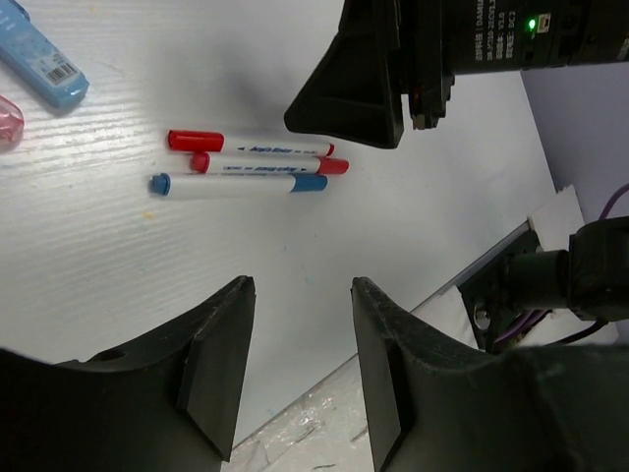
By my estimate, the point at [312, 282] is 27 cm from the camera.
The depth of the point at [35, 118] minus the depth of the point at [393, 330] comes out to 9 cm.
Taking the point at [319, 70] as the reference, the point at [434, 274] is farther away by 15 cm.
In terms of distance to the camera, between the point at [262, 149] and the point at [397, 448] the larger belongs to the point at [262, 149].
As the crow flies, the point at [397, 448] to the point at [434, 274] is 30 cm.
The vector from the point at [262, 149] to the point at [393, 330] has a length of 20 cm.
